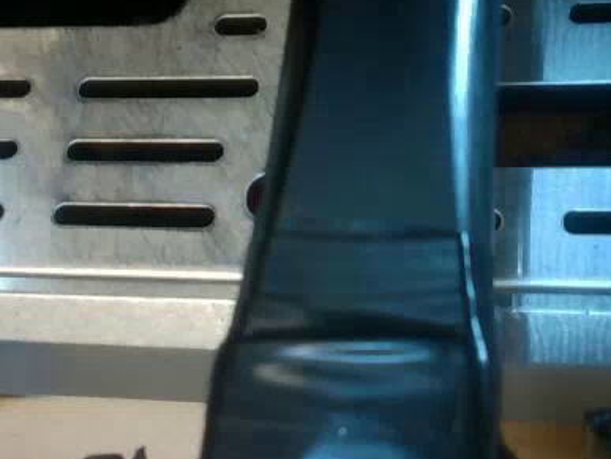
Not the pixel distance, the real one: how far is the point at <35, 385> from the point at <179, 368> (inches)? 1.6 inches.
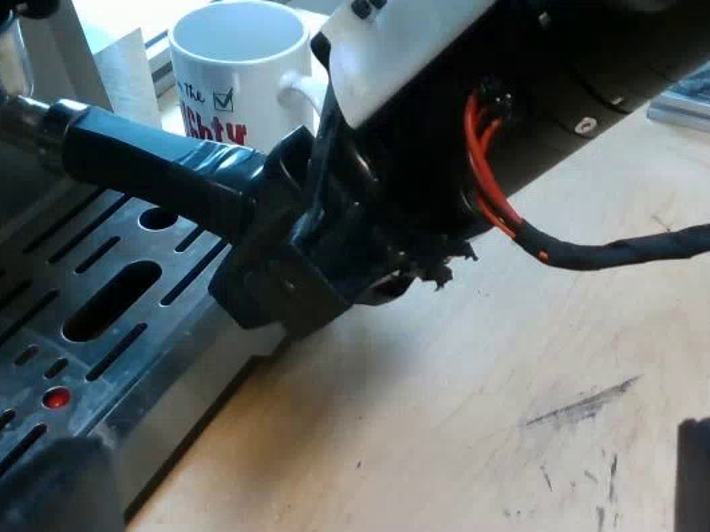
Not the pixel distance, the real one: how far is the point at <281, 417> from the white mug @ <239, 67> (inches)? 7.7 inches.
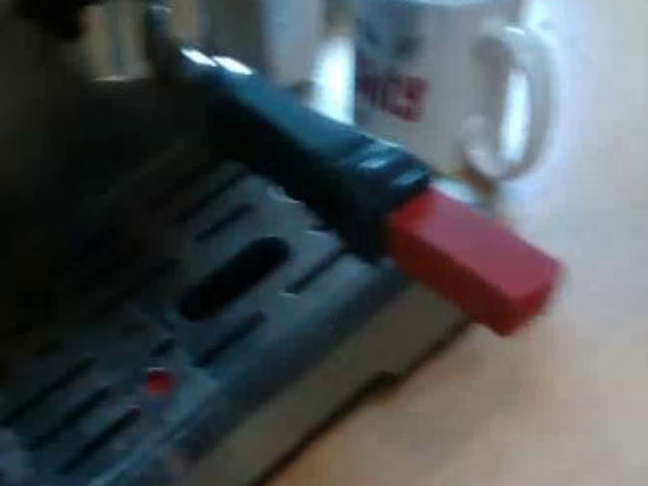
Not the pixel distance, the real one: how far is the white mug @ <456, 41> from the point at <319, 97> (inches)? 4.8 inches.
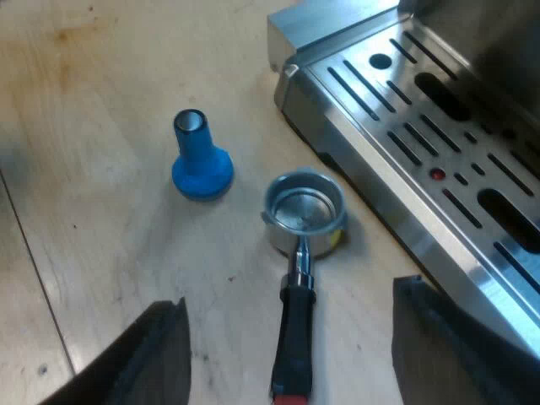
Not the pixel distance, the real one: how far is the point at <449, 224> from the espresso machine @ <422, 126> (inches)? 3.4 inches.
